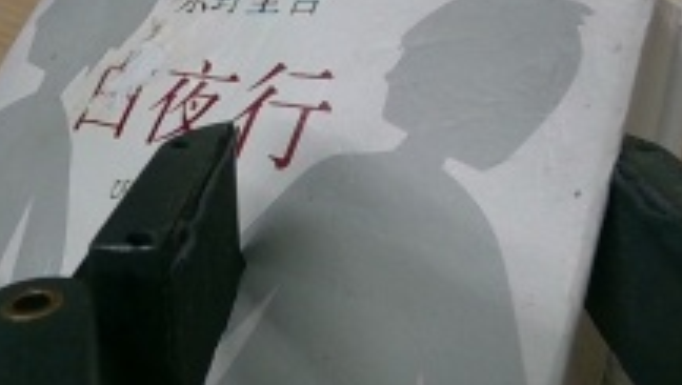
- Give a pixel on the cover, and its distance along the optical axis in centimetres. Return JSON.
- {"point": [393, 71], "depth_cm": 10.2}
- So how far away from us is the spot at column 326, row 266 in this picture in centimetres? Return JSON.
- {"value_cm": 9.3}
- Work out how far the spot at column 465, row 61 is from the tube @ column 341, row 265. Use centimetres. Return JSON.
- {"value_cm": null}
